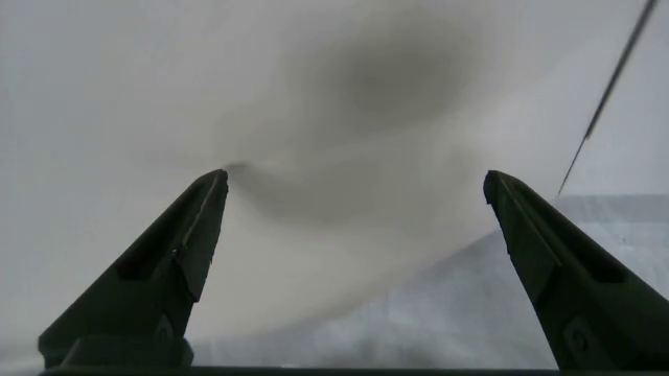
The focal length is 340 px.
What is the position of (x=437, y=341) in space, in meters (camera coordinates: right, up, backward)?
(0.181, -0.268, -0.589)

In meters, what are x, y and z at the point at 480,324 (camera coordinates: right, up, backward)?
(0.245, -0.230, -0.564)

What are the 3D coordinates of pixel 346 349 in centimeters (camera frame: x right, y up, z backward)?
(2.6, -31.8, -66.2)

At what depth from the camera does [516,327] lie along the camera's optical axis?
0.54m

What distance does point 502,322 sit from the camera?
55.1cm

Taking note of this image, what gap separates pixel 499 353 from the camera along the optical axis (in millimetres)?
545

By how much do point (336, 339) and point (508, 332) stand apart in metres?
0.31

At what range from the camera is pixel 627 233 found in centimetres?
47.6

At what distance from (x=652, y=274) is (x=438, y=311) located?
303mm

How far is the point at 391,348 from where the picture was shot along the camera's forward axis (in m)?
0.62

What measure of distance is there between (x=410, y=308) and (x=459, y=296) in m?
0.09

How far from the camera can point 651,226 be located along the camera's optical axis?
464 mm

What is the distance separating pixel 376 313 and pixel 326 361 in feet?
0.48

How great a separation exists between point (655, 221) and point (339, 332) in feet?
1.76

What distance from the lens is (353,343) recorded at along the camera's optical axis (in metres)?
0.66

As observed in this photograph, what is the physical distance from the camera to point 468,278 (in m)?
0.57

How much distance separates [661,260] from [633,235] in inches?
1.64

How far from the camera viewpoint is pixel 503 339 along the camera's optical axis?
1.792 ft
